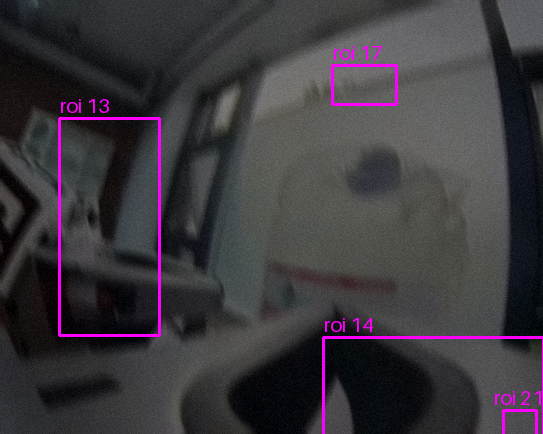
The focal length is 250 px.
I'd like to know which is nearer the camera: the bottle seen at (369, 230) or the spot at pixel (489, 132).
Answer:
bottle seen at (369, 230)
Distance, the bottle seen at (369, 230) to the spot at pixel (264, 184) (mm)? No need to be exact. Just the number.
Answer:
1272
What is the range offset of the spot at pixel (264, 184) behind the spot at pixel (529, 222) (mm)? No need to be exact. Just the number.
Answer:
1041
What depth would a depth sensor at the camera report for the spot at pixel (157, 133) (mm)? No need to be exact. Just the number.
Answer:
2422
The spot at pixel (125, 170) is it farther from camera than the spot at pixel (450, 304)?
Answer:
yes
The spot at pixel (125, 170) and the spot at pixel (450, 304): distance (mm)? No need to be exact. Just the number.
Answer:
3614
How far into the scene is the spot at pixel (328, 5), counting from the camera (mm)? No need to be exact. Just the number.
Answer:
1168
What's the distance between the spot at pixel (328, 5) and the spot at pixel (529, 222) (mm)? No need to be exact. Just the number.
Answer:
1560
